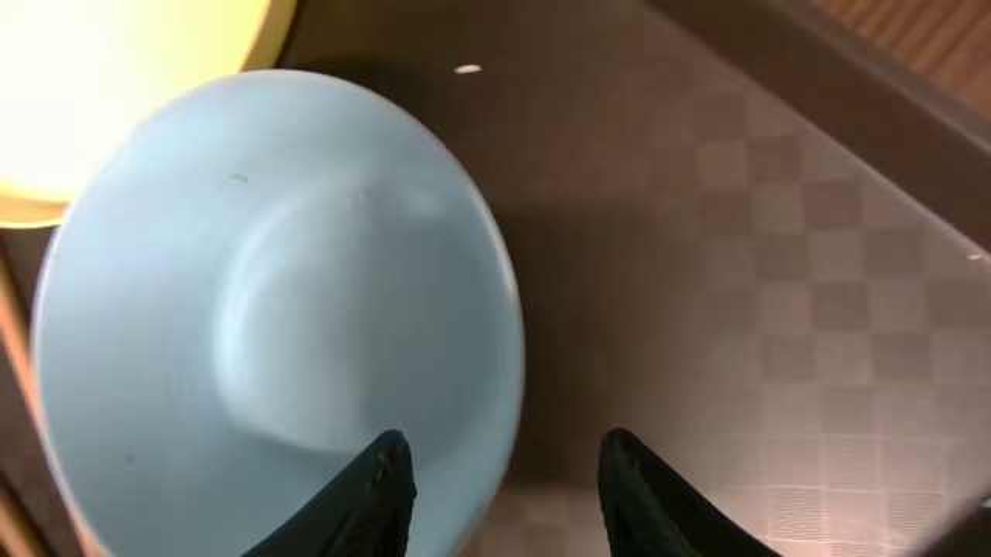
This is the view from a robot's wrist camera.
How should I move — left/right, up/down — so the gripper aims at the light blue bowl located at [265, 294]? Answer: Left: 6.0cm, up: 1.1cm.
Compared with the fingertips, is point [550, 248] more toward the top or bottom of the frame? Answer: Top.
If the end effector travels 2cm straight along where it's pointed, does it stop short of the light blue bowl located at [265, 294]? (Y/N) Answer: Y.
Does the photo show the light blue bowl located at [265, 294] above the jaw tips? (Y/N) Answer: Y.
